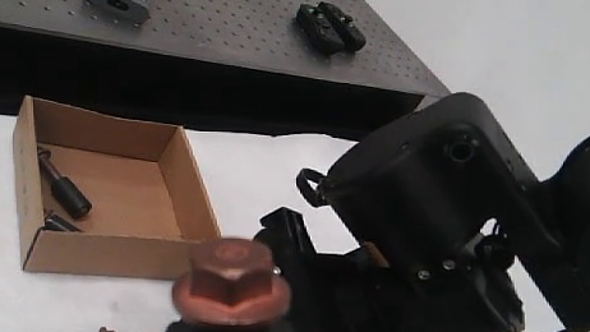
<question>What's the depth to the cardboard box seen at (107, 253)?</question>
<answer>47.1cm.</answer>
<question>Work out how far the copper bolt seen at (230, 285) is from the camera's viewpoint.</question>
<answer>10.0cm.</answer>
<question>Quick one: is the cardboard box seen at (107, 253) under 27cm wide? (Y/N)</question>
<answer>Y.</answer>
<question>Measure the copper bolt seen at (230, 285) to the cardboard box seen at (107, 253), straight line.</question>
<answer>38.2cm.</answer>
